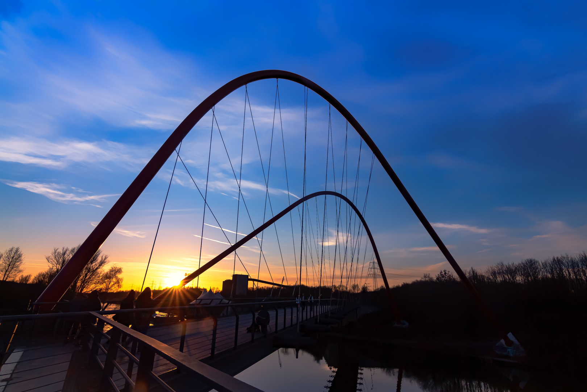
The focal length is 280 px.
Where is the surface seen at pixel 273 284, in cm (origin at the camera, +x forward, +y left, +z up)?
(2172, 153, -686)

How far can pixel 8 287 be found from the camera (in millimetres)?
25984

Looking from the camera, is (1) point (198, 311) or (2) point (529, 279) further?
(2) point (529, 279)

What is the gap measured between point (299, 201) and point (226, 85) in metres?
14.6

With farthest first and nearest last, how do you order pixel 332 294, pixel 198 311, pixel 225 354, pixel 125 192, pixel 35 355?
pixel 332 294
pixel 198 311
pixel 125 192
pixel 225 354
pixel 35 355

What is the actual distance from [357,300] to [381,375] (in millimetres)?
42512

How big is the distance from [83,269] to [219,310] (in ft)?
26.2

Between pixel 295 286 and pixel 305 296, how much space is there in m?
9.18

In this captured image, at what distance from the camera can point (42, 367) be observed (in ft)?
12.9

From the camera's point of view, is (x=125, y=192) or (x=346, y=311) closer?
(x=125, y=192)

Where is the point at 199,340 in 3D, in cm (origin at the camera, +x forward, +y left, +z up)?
(751, 253, -386)

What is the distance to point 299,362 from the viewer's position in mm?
21562

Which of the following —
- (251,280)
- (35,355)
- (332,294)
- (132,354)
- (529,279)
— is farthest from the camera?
(529,279)

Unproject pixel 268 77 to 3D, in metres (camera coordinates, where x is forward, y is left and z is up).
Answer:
(15.50, 1.39, 6.55)

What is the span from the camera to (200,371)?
1.20m

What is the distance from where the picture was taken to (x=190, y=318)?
43.5ft

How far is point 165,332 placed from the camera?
851cm

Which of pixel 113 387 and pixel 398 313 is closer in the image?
pixel 113 387

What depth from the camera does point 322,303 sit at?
77.8 ft

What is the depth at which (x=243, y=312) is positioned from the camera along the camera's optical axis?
18859mm

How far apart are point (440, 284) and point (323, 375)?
4041 cm

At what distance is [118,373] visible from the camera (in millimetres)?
4312

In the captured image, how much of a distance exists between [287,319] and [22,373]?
544 inches
